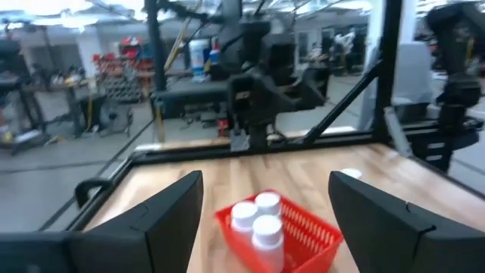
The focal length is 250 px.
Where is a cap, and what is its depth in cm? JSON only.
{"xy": [268, 224], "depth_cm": 31.0}
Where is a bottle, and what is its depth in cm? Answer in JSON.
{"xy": [267, 240], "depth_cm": 29.5}
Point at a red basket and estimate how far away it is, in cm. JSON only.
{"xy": [314, 239], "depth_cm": 34.2}
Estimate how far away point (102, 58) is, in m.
4.11
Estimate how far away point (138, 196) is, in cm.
53.6
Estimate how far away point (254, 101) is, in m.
0.39
